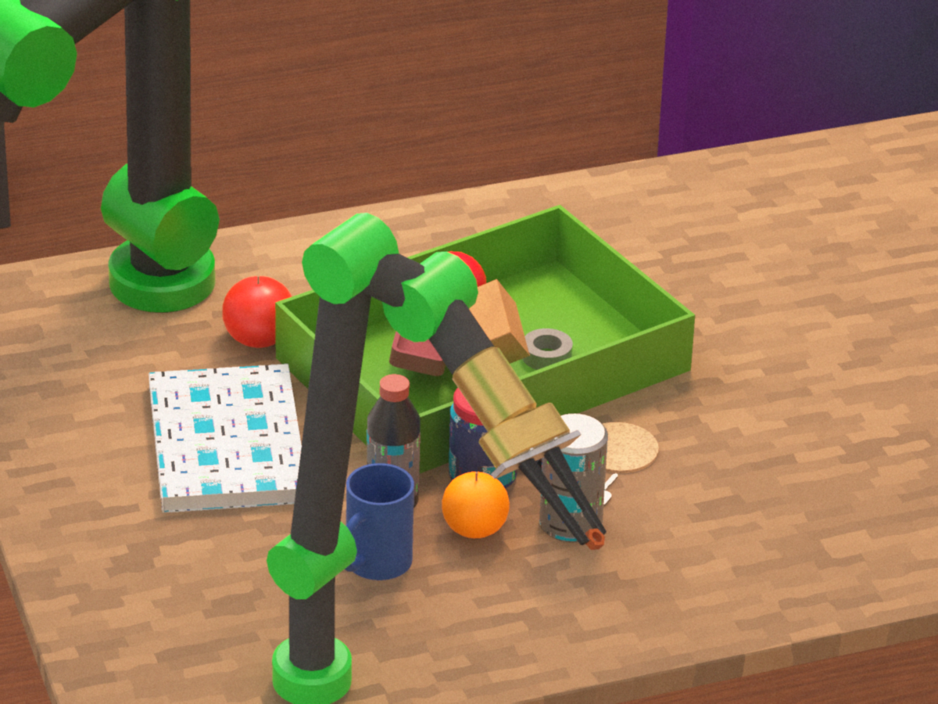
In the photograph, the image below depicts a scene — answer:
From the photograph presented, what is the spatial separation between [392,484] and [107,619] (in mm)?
319

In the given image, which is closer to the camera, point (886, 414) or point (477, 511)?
point (477, 511)

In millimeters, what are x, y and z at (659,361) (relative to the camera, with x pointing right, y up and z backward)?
(209, -11, -3612)

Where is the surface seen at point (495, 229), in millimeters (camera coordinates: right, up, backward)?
(30, 139, -3735)

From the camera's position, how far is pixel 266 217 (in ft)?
18.14

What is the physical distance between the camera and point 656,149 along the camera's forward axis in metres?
5.73

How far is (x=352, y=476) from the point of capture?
3320 millimetres

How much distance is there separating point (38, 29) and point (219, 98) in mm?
2458

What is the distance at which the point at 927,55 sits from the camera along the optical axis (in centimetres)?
549.1

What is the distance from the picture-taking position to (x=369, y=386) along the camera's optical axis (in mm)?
3482

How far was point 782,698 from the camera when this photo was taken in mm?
4569

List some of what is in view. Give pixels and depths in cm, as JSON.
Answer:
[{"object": "nut", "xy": [597, 536], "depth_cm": 286.5}, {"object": "bottle", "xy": [395, 429], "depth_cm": 336.5}]

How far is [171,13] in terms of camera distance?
3.52 metres

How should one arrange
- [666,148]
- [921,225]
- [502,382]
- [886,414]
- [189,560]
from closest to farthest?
[502,382] → [189,560] → [886,414] → [921,225] → [666,148]

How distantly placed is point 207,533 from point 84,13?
55.8cm

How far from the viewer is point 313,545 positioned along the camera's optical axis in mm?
3076

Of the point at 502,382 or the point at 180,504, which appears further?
the point at 180,504

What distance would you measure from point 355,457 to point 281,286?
0.25 metres
